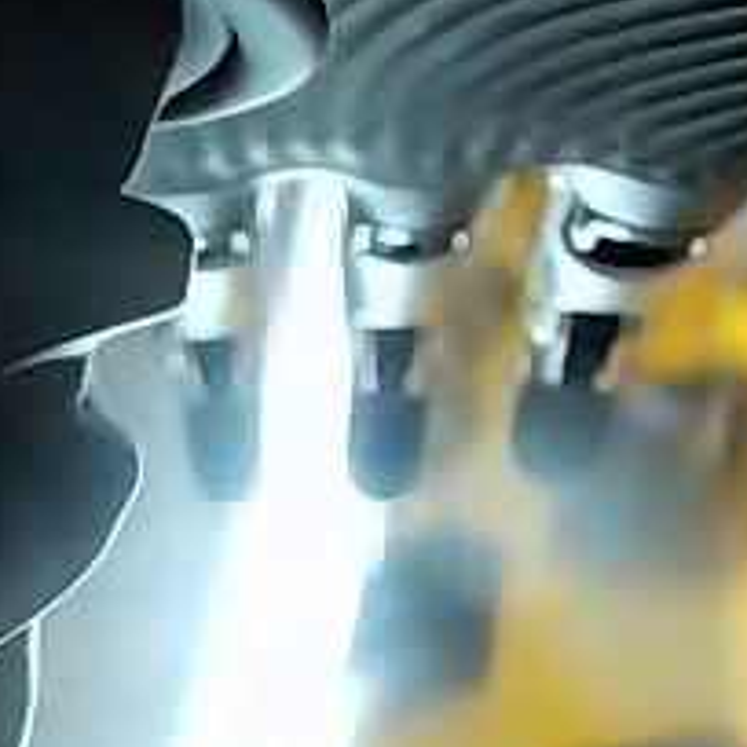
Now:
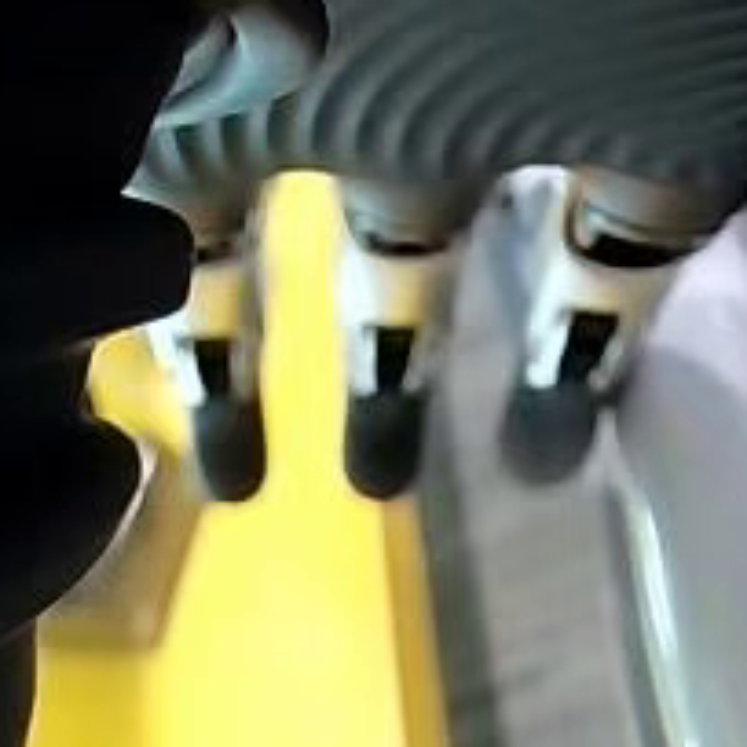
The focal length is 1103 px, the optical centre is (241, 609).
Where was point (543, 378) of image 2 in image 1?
on the gripper
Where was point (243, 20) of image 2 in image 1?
on the gripper
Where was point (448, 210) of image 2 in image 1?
on the gripper
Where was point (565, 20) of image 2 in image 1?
on the gripper
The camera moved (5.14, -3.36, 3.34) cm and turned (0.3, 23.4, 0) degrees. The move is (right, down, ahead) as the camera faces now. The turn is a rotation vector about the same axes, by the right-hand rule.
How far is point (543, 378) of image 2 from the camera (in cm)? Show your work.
Match in image 1: it moves with the camera, so can't triangulate
Depth by eye ~ 13.1 cm
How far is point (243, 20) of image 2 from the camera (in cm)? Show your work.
Match in image 1: it moves with the camera, so can't triangulate
Depth by eye ~ 5.8 cm
